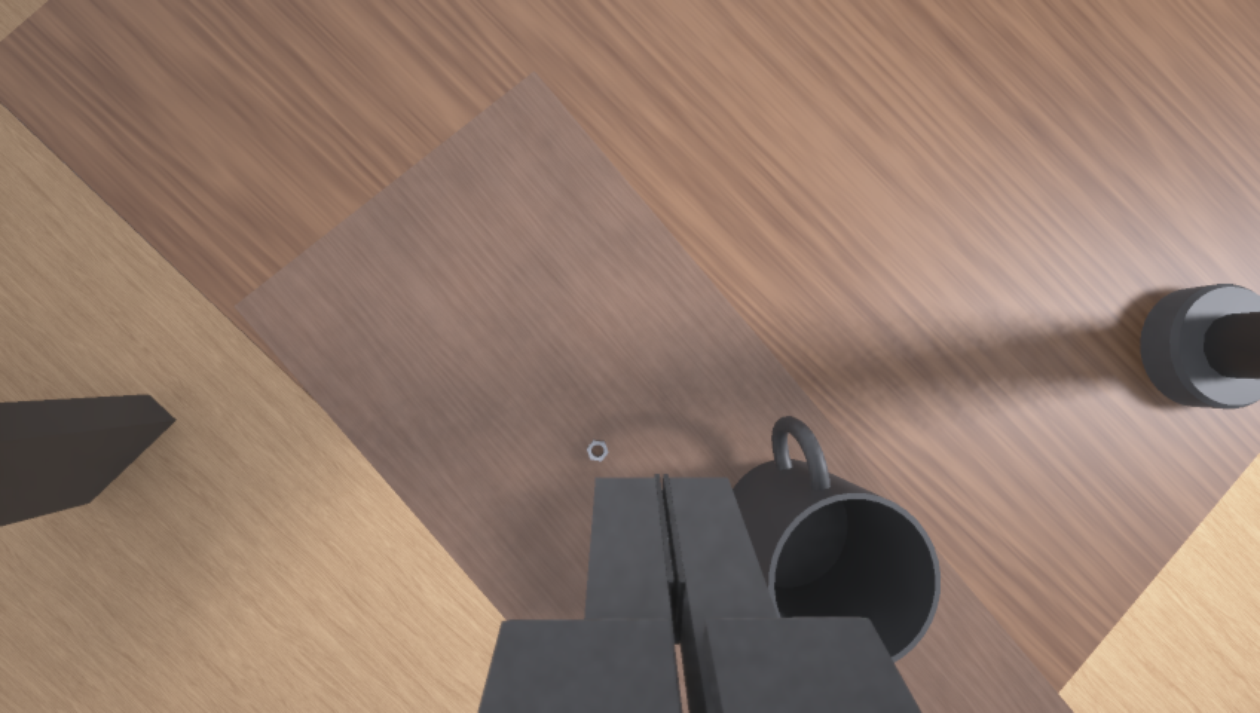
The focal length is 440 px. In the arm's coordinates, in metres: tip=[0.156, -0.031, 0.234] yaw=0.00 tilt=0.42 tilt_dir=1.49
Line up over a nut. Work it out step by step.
Nut: at (598, 456)
Spot straight below the gripper: (622, 412)
Gap right in the picture: about -0.017 m
Gap up in the picture: about -0.029 m
Picture right, in the arm's axes = (cos(yaw), sin(yaw)) = (cos(0.00), sin(0.00)) = (1.000, 0.000)
Picture up, in the arm's axes = (-sin(yaw), cos(yaw)) = (0.000, 1.000)
Move = gap right * picture right + gap up * picture up = -0.017 * (1.000, 0.000) + (-0.029) * (0.000, 1.000) = (-0.017, -0.029) m
Target = tip + move = (0.156, -0.031) + (-0.017, -0.029) = (0.139, -0.060) m
Length of the move = sqrt((-0.017)^2 + (-0.029)^2) = 0.034 m
Already lined up (within 0.02 m)? 0.034 >= 0.02, so no
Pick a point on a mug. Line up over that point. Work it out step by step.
Mug: at (837, 545)
Spot straight below the gripper: (622, 412)
Gap right in the picture: about 0.150 m
Gap up in the picture: about -0.092 m
Picture right, in the arm's axes = (cos(yaw), sin(yaw)) = (cos(0.00), sin(0.00)) = (1.000, 0.000)
Picture up, in the arm's axes = (-sin(yaw), cos(yaw)) = (0.000, 1.000)
Move = gap right * picture right + gap up * picture up = 0.150 * (1.000, 0.000) + (-0.092) * (0.000, 1.000) = (0.150, -0.092) m
Target = tip + move = (0.156, -0.031) + (0.150, -0.092) = (0.306, -0.123) m
Length of the move = sqrt(0.150^2 + (-0.092)^2) = 0.176 m
Already lined up (within 0.02 m)? 0.176 >= 0.02, so no
